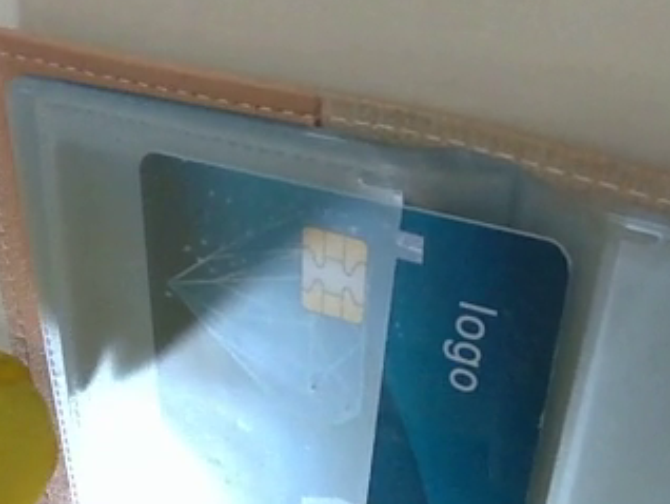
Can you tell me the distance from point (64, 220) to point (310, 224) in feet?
0.136

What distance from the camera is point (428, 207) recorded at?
9.1cm

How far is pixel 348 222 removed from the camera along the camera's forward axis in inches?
3.75

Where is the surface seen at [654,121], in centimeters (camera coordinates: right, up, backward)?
(3.3, 1.3, -8.6)

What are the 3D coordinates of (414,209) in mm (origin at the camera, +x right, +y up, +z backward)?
(9, 5, -92)

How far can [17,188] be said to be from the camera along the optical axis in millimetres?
128

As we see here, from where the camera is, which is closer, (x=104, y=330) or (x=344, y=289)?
(x=344, y=289)

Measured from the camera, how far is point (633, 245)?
3.38 inches

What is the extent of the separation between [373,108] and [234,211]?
2.1cm

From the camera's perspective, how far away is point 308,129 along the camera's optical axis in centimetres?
10.0

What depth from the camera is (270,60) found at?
105 mm

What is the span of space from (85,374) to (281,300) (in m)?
0.044

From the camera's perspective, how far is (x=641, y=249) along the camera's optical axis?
0.085 m

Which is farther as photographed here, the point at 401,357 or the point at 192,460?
the point at 192,460

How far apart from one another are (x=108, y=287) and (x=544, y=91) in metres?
0.066

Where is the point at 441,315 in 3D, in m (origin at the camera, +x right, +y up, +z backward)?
(0.012, -0.007, -0.095)

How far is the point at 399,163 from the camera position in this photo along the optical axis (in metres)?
0.091

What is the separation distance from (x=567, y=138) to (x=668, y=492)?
4.1cm

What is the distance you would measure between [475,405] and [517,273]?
18 mm

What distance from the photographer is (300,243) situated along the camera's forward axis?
99 millimetres

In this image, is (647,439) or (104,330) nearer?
(647,439)
